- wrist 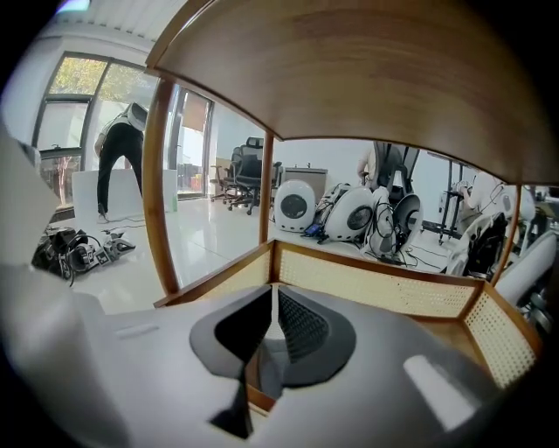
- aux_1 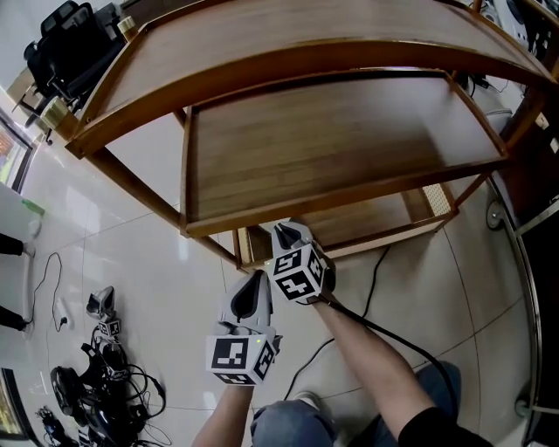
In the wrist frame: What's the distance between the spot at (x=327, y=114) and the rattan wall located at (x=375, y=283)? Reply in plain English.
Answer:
Straight line: 31.9 centimetres.
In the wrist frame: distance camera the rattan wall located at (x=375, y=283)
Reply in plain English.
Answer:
The depth is 21.6 centimetres.
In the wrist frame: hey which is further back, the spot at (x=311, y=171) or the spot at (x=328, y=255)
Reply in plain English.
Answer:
The spot at (x=311, y=171) sits farther back.
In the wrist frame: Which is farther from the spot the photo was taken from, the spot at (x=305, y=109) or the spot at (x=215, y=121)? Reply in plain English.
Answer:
The spot at (x=215, y=121), I'd say.
